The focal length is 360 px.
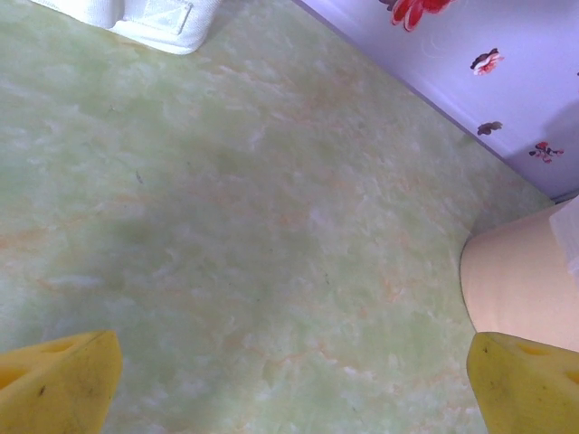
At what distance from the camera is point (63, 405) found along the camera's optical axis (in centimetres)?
7.3

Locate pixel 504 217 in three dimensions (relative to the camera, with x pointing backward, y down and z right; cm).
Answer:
(-61.1, 0.1, 37.2)

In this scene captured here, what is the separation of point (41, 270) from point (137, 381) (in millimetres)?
91

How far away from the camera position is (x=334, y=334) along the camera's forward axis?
32.3cm

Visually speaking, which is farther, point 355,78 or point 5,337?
point 355,78

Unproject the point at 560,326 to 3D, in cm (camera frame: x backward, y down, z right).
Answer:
(-36.5, 11.4, 28.1)

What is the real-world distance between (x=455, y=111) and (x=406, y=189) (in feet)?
0.861

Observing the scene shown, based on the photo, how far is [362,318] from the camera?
0.349m

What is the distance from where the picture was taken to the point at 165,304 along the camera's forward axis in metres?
0.251

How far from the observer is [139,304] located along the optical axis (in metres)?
0.241

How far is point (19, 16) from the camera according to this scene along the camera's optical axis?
264mm

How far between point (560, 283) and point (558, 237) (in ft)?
0.155

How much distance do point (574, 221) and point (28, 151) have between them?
47.5cm

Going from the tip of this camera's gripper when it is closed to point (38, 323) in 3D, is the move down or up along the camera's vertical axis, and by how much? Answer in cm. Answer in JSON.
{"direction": "down", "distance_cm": 3.3}

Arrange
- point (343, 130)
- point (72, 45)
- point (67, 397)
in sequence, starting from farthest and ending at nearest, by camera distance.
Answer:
1. point (343, 130)
2. point (72, 45)
3. point (67, 397)

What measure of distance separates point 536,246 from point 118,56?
462mm

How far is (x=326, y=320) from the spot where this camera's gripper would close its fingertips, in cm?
24.0

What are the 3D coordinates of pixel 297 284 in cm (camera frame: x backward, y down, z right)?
(-32.0, 6.1, 0.7)

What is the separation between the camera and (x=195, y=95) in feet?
1.084

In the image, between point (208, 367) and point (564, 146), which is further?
point (564, 146)

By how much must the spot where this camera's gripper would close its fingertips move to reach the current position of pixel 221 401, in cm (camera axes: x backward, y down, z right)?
(-15.4, 10.1, -4.9)

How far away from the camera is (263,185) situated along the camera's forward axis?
1.111 ft

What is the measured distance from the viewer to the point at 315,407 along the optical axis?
0.287m

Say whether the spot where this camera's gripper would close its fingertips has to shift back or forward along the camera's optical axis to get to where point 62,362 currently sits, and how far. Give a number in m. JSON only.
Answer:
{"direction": "back", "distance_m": 0.022}

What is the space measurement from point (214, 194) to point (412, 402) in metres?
0.277

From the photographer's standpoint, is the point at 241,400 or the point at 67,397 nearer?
the point at 67,397

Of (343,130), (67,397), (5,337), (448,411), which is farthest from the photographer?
(343,130)
